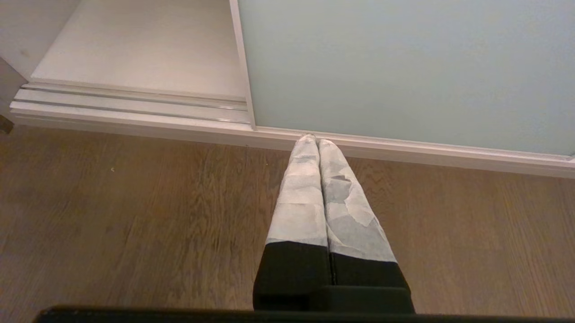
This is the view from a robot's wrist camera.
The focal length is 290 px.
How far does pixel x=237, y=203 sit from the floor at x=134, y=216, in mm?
257 mm
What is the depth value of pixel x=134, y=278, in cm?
65.7 cm
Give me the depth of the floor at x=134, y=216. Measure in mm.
719 mm
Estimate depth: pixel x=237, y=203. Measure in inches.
29.3 in
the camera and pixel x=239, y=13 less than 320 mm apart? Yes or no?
No
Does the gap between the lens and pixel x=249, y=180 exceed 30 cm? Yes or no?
Yes
